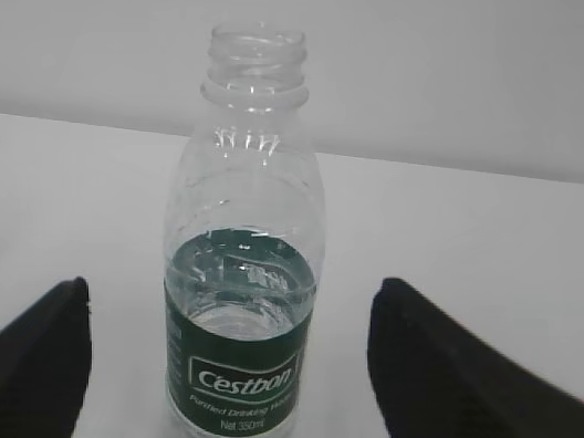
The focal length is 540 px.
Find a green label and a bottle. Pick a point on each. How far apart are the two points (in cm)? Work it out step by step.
Green label: pixel (233, 387), depth ≈ 19.5 cm
Bottle: pixel (246, 217), depth ≈ 17.2 cm
Difference across the image ≈ 6.2 cm
Depth difference = 19.5 - 17.2 = 2.3 cm
Total distance = sqrt(difference across the image^2 + depth difference^2) = sqrt(6.2^2 + 2.3^2) = 6.6 cm
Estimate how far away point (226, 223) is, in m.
0.17
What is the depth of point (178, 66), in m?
0.45
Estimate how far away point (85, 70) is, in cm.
46.7
